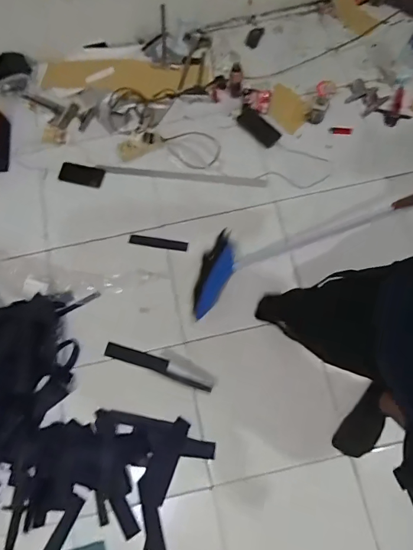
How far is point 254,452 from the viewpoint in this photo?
124.2 centimetres

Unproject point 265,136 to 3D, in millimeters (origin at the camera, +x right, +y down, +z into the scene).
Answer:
(220, -534, 1484)

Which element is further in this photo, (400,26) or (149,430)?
(400,26)

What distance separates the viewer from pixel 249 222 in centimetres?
139.1

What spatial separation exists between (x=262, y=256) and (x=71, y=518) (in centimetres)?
94.8

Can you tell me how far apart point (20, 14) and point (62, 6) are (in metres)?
0.162

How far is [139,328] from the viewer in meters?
1.335

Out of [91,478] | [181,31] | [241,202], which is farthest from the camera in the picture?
[181,31]

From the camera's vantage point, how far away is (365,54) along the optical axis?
58.60 inches

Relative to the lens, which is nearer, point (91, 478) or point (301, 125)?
point (91, 478)

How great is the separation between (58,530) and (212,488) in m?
0.445

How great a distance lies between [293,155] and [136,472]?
1155mm

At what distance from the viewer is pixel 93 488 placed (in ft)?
4.050

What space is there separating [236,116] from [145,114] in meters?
0.360

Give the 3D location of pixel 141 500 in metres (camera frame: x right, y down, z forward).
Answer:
(-0.189, 0.630, 1.228)

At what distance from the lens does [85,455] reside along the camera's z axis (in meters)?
1.247

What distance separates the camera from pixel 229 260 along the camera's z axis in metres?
1.344

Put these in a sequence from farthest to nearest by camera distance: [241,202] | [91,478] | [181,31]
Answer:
[181,31], [241,202], [91,478]

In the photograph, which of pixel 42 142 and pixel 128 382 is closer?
pixel 128 382

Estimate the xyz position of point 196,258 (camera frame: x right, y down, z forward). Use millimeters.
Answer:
(-37, -68, 1357)

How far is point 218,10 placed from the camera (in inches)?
62.13

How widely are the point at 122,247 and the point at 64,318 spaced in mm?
298

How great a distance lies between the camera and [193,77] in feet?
5.244
